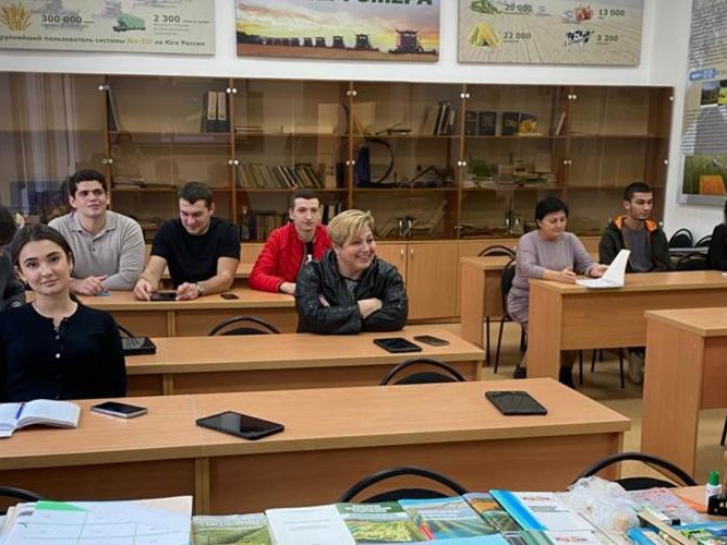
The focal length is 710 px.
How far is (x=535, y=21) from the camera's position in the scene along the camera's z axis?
278 inches

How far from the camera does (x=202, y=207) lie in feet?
13.5

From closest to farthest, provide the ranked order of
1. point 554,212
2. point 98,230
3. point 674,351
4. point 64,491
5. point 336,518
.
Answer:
1. point 336,518
2. point 64,491
3. point 674,351
4. point 98,230
5. point 554,212

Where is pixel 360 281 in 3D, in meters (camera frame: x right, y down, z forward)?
(-0.02, 0.04, 3.36)

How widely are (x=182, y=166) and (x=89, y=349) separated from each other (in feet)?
13.5

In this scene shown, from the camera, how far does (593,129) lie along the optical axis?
285 inches

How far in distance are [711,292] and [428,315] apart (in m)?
2.77

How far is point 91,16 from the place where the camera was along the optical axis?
6.01m

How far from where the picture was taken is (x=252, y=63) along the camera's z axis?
6.49 metres

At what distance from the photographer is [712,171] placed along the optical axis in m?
6.82

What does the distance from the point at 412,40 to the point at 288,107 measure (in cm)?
137

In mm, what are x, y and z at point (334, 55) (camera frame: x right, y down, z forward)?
(-276, -2034, 6640)

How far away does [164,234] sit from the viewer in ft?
13.9

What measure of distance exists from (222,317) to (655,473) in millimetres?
2387

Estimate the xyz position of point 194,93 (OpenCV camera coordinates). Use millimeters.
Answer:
(-1512, -1605, 6319)

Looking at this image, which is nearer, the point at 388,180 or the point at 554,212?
the point at 554,212

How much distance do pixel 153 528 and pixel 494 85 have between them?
6267 mm

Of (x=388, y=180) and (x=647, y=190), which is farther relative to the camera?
(x=388, y=180)

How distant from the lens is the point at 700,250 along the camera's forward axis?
6288 millimetres

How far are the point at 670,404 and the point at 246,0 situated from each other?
4879 millimetres

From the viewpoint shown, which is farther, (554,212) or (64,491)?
(554,212)

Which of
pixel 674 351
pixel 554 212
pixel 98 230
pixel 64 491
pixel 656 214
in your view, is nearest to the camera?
pixel 64 491

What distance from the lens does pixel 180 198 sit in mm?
4185
